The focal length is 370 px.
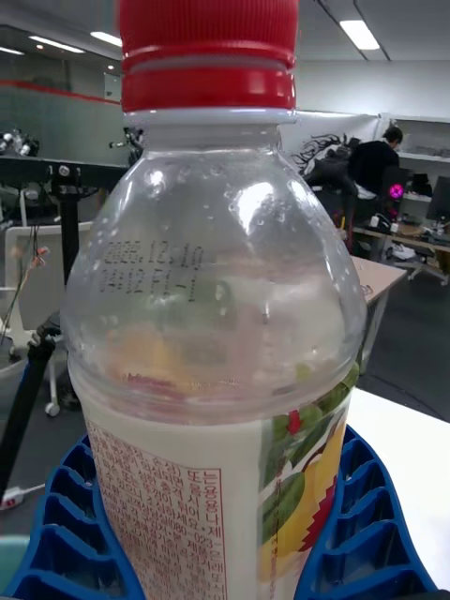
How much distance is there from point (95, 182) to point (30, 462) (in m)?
1.407

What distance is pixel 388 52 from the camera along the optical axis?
5139 mm

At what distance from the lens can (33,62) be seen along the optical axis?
19.300ft

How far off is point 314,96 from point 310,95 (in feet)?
0.220

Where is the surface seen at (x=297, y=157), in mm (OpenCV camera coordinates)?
(1152, -2250, 5689)

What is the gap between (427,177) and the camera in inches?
209.03

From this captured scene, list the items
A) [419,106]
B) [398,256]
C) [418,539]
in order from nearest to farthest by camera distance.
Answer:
[418,539] → [398,256] → [419,106]

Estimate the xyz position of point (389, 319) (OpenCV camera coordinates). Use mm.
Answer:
(1524, 158, 3362)

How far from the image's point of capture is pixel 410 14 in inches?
160.94

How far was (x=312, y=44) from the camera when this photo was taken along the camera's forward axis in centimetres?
529.6

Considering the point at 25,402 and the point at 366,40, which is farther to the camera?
the point at 366,40

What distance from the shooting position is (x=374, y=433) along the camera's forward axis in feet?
2.350

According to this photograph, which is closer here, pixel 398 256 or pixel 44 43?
pixel 398 256

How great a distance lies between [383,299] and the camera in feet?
7.373

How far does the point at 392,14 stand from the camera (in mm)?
4147

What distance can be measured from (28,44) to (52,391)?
6.404 metres

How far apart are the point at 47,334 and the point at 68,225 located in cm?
21.8

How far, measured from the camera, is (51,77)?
6.080m

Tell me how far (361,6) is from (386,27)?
0.600 metres

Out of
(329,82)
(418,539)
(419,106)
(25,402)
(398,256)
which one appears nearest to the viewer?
(418,539)

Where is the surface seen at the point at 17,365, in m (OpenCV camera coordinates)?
(-1.140, 0.350, 2.023)

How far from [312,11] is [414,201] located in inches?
108.48
